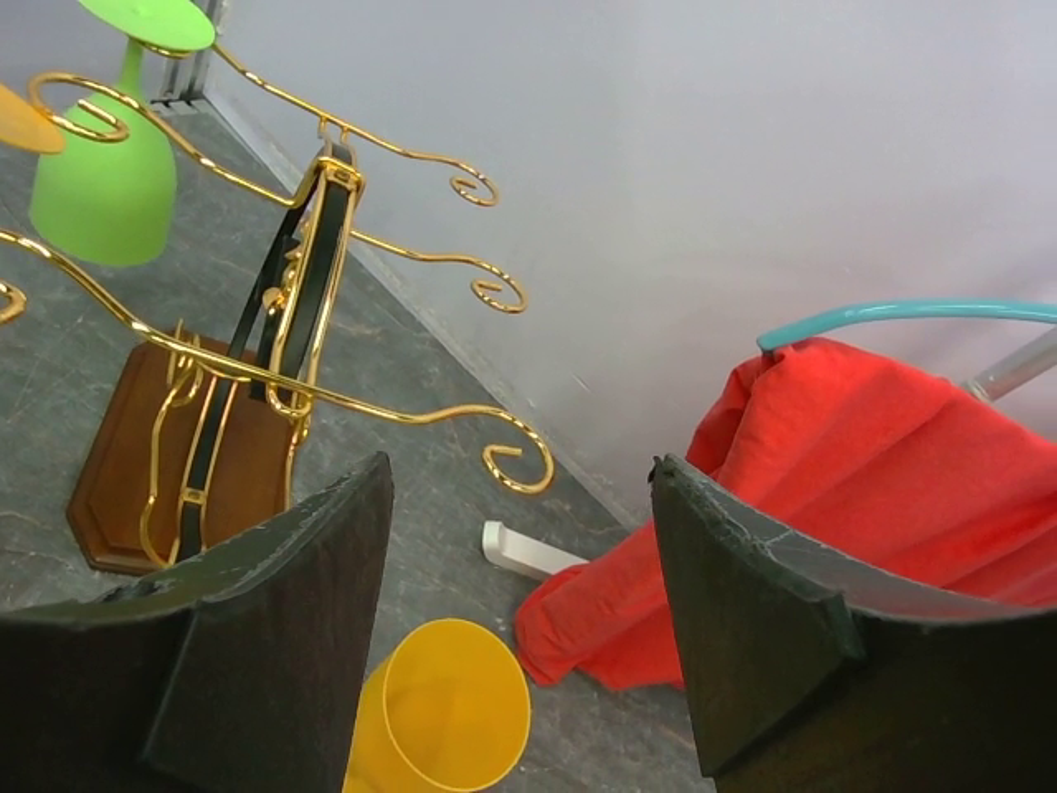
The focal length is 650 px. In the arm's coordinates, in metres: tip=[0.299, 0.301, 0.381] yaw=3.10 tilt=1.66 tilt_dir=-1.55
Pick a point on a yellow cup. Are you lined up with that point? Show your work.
Yellow cup: pixel (443, 702)
Where the gripper would land if it went straight down: below the image
Gap right in the image ≈ 0.113 m
Gap up in the image ≈ 0.053 m
Image right, in the arm's axes = (cos(yaw), sin(yaw)) = (cos(3.10), sin(3.10)) = (-0.999, 0.042)
Image up, in the arm's axes = (-sin(yaw), cos(yaw)) = (-0.042, -0.999)
Move = gap right × image right + gap up × image up = 0.113 × (-0.999, 0.042) + 0.053 × (-0.042, -0.999) = (-0.115, -0.048) m
Goal = tip + move = (0.299, 0.301) + (-0.115, -0.048) = (0.184, 0.253) m
Length of the move = √((-0.115)² + (-0.048)²) = 0.125 m
Lined up (within 0.02 m)? 0.125 ≥ 0.02, so no
